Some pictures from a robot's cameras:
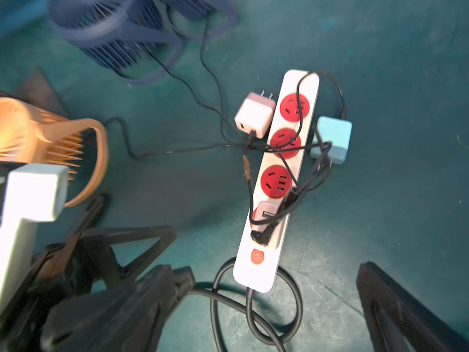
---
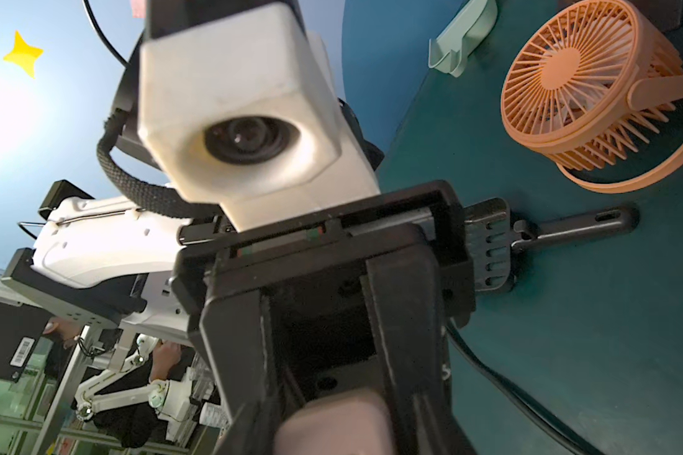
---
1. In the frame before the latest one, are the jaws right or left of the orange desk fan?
Right.
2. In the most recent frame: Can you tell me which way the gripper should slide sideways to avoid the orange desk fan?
Left.
